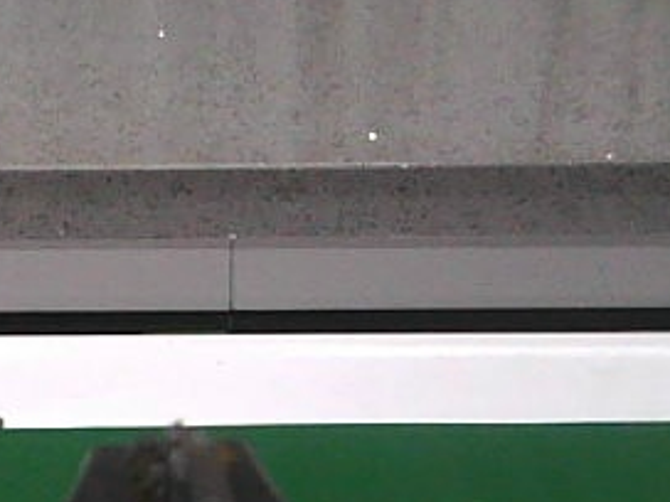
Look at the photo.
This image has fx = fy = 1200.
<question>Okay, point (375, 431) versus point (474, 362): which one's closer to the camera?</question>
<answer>point (375, 431)</answer>
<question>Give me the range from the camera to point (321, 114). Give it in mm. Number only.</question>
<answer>628</answer>
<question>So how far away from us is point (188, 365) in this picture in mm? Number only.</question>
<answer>590</answer>
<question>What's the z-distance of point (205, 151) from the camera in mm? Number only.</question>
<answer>584</answer>
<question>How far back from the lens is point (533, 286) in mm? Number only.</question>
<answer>631</answer>
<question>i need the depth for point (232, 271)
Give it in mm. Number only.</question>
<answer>608</answer>
